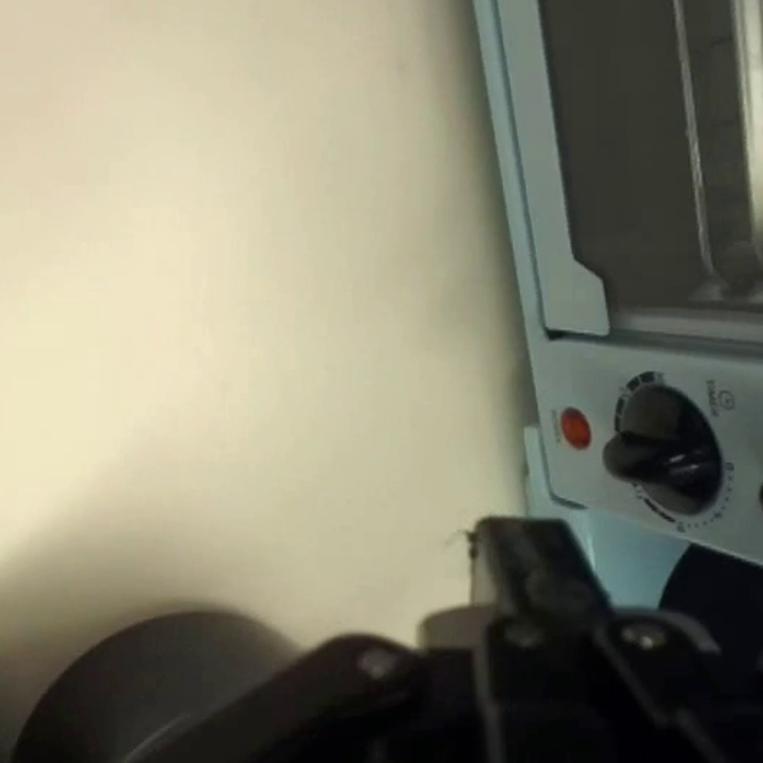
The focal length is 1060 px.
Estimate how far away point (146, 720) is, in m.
0.277
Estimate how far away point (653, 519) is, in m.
0.322
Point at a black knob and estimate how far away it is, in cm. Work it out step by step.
Pixel: (661, 455)
Opposite edges: (642, 489), (695, 407)
Span in the image = sqrt((695 - 642)^2 + (489 - 407)^2) = 98 px
Physical span: about 2.8 cm
Distance from the camera = focal length * physical span / span in the image = 1060 * 2.8 / 98 = 30.3 cm
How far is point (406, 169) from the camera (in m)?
0.346
